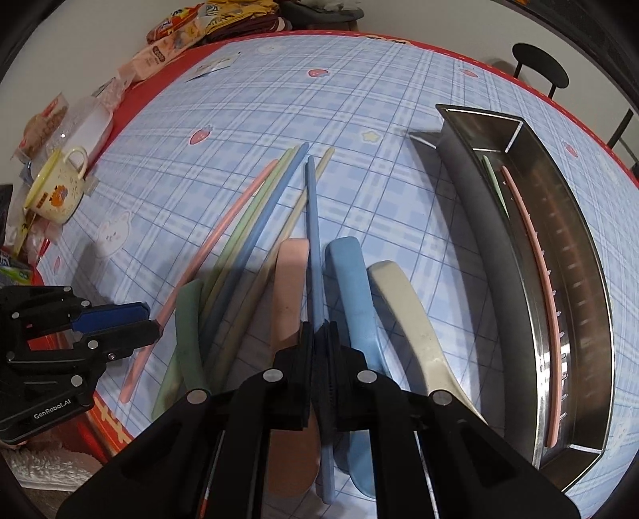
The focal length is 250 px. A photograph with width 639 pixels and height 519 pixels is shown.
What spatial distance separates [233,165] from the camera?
7.33 inches

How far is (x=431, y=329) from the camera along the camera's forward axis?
107 mm

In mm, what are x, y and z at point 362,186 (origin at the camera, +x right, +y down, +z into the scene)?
(31, -55, 163)

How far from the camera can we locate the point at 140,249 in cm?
17.0

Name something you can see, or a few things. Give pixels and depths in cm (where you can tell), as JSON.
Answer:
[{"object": "cream spoon", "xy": [407, 319], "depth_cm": 11.1}, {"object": "blue spoon", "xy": [352, 288], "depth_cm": 12.1}, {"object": "clear container", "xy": [88, 124]}, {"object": "black chair", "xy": [539, 68]}, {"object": "blue chopstick", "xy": [312, 224], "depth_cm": 15.4}, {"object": "steel tray", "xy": [475, 224], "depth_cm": 13.4}]

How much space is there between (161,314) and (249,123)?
18.9cm

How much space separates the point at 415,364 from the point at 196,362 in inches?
4.66

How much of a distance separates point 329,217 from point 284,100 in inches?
6.32

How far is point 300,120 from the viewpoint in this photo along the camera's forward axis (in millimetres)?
198

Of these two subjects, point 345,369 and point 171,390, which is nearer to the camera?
point 345,369

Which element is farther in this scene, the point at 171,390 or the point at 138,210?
the point at 138,210

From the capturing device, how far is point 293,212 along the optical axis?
16.1 centimetres

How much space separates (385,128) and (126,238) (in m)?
0.255

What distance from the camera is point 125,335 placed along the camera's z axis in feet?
0.353

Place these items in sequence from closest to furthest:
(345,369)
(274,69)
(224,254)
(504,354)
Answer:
(345,369), (504,354), (224,254), (274,69)

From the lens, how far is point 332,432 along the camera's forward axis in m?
0.105

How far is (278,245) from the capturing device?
0.153m

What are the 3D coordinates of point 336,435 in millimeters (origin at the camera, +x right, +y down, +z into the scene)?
(10, 89, 107)
